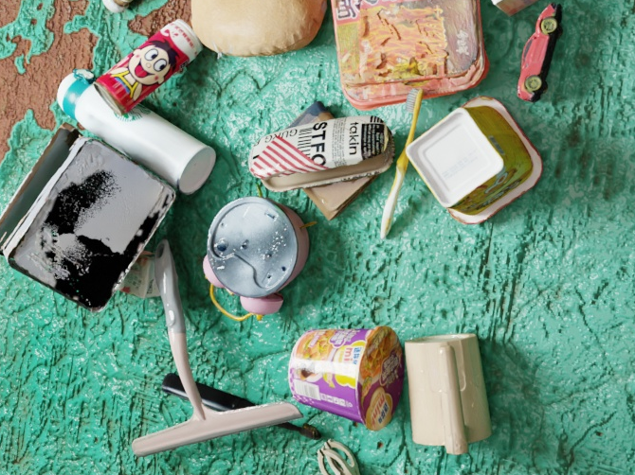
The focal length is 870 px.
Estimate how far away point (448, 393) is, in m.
0.860
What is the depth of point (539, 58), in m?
0.897
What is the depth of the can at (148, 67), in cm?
106.4
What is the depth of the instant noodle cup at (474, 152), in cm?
90.0
